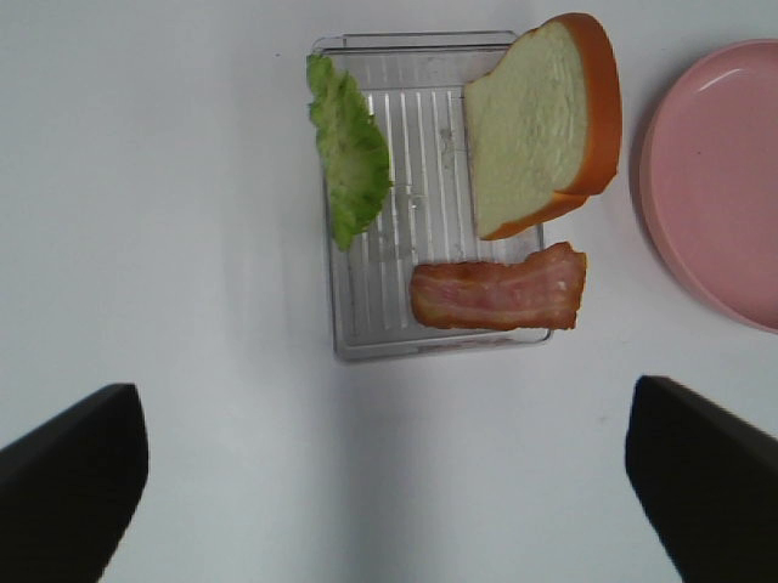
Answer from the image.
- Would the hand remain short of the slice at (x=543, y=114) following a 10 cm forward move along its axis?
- Yes
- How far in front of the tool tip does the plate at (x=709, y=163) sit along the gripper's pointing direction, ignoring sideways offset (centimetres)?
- 33.0 cm
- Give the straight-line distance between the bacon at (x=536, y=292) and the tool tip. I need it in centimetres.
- 26.3 cm
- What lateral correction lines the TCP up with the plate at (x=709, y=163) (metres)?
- 0.237 m to the right
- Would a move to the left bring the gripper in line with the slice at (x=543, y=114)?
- No
